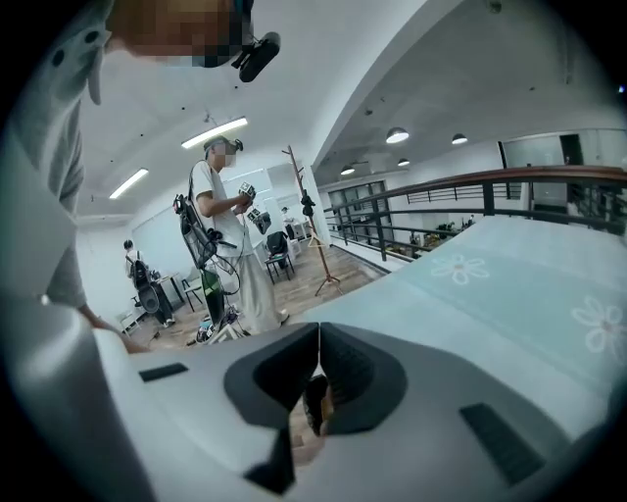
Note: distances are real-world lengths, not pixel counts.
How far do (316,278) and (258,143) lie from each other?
3.321 m

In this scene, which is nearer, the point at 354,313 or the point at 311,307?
the point at 354,313

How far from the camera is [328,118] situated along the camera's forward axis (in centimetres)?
182.4

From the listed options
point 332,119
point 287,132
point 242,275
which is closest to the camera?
point 242,275

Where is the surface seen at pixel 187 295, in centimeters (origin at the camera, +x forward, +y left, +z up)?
(205.9, 235.1, -83.5)

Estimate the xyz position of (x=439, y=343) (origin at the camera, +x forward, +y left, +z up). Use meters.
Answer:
(0.162, -0.178, -0.141)

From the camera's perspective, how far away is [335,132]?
6.576ft

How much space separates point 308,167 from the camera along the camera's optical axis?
134.16 inches

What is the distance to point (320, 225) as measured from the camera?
149.72 inches

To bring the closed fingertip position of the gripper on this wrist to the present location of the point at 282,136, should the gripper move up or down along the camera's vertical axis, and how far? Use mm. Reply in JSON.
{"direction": "up", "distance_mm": 2765}

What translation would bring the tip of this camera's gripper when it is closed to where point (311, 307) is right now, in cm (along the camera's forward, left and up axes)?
(148.6, 8.8, -60.4)

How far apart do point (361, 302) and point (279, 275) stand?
2.806m

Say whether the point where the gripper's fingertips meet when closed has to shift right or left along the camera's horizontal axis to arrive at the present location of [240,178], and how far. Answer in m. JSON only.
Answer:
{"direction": "left", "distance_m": 1.898}

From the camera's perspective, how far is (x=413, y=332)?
0.657 ft

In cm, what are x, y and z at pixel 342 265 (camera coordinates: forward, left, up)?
(251.7, -39.3, -28.3)

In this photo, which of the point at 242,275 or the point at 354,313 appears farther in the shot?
the point at 242,275

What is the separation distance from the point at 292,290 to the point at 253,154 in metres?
3.233

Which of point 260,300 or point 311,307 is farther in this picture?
point 311,307

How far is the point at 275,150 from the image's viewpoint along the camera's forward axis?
3.154 meters

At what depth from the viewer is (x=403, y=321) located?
0.232 metres

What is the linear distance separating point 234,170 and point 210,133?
130.3 centimetres

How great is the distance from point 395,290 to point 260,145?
399.0 cm

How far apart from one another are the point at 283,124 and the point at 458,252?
4.073 meters

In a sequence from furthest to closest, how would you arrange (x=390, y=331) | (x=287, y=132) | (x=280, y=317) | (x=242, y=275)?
(x=287, y=132) → (x=280, y=317) → (x=242, y=275) → (x=390, y=331)

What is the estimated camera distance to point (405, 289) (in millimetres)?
310

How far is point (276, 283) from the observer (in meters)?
2.531

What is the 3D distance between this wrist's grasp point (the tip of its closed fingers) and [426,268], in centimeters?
39.1
